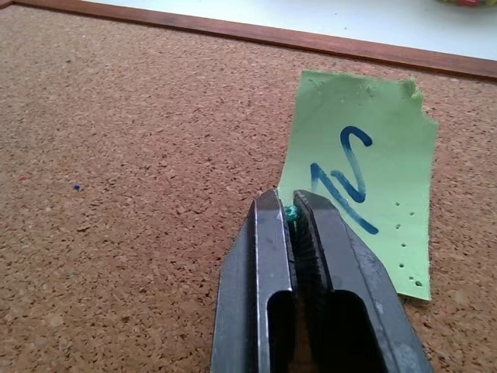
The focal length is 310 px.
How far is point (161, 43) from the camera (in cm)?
19.4
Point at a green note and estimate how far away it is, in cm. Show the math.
Location: (363, 139)
Edge pixels: (280, 181), (429, 187)
Span in the image = sqrt((429 - 280)^2 + (187 - 181)^2) = 149 px
True span ≈ 5.3 cm
Depth = focal length * true span / span in the image = 310 * 5.3 / 149 = 11.0 cm
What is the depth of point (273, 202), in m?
0.090
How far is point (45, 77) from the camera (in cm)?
17.3
